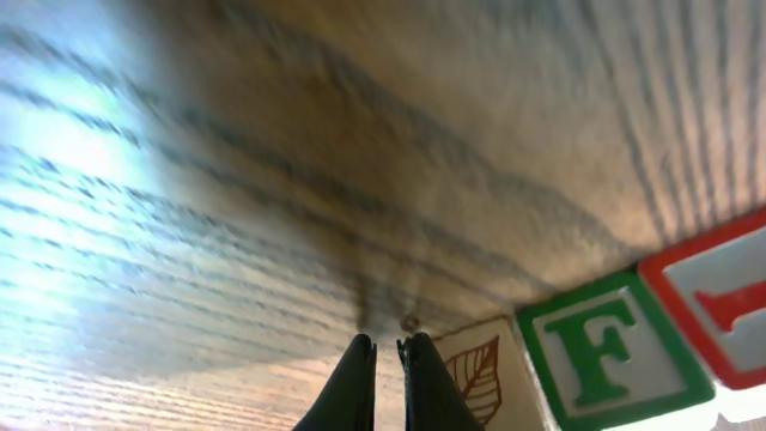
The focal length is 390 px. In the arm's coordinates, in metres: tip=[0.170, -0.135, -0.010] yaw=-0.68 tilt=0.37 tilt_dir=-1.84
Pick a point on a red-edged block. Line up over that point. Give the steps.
Red-edged block: at (706, 275)
Spot straight below the gripper: (378, 337)
Gap right in the image ~ 0.067 m
Gap up in the image ~ 0.027 m
Image right, in the arm's axes = (cos(yaw), sin(yaw)) = (cos(-0.68), sin(-0.68)) = (0.778, -0.629)
Image up, in the arm's axes = (-sin(yaw), cos(yaw)) = (0.629, 0.778)
Move = gap right * image right + gap up * image up = 0.067 * (0.778, -0.629) + 0.027 * (0.629, 0.778) = (0.069, -0.021) m
Target = tip + move = (0.170, -0.135) + (0.069, -0.021) = (0.239, -0.156) m
Length of the move = sqrt(0.069**2 + (-0.021)**2) = 0.072 m
Lined up before moving (within 0.02 m)? 0.072 >= 0.02, so no
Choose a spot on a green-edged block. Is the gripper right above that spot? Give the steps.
Green-edged block: at (620, 375)
Spot straight below the gripper: (378, 337)
Gap right in the image ~ 0.047 m
Gap up in the image ~ 0.014 m, after correcting for the viewing angle (in raw pixels, the point is below the landing spot)
Image right, in the arm's axes = (cos(yaw), sin(yaw)) = (cos(-0.68), sin(-0.68)) = (0.778, -0.629)
Image up, in the arm's axes = (-sin(yaw), cos(yaw)) = (0.629, 0.778)
Move = gap right * image right + gap up * image up = 0.047 * (0.778, -0.629) + 0.014 * (0.629, 0.778) = (0.045, -0.019) m
Target = tip + move = (0.170, -0.135) + (0.045, -0.019) = (0.215, -0.154) m
Length of the move = sqrt(0.045**2 + (-0.019)**2) = 0.049 m
Lined up (within 0.02 m)? 0.049 >= 0.02, so no
